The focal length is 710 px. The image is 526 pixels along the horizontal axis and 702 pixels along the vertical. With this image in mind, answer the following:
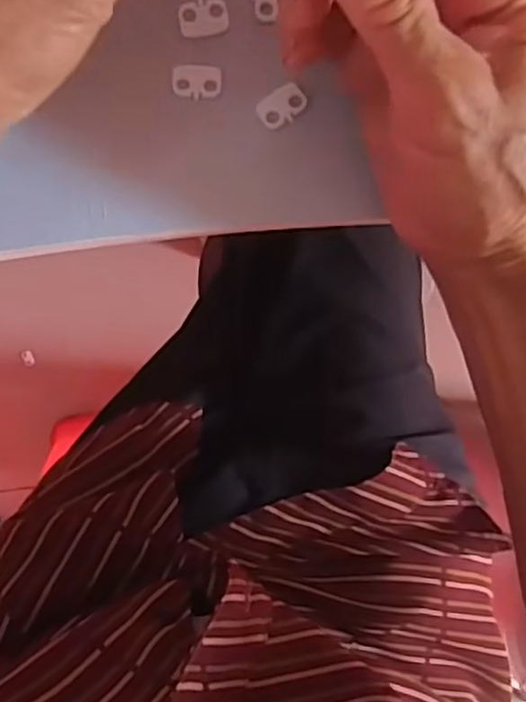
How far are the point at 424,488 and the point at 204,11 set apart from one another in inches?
10.78

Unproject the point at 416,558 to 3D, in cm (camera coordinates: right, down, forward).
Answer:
(8.7, 12.0, 40.6)

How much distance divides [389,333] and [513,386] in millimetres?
171

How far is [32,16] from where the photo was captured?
0.569 ft

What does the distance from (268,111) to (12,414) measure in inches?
31.77

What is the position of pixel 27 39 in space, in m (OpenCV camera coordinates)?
(-0.058, -0.076, 0.176)

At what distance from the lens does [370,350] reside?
1.419 feet

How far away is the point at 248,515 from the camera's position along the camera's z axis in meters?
0.401

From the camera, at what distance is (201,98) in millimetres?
269

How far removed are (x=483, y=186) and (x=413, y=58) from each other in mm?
42

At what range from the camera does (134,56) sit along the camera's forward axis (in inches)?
10.45

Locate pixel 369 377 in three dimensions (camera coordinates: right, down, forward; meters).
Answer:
(0.064, 0.017, 0.434)

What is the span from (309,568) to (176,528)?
0.081 m

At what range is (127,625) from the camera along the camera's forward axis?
32.1cm

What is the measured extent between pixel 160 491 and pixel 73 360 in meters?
0.649

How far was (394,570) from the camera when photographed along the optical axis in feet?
1.334

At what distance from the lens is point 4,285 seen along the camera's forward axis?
931mm

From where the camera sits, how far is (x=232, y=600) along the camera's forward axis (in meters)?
0.316
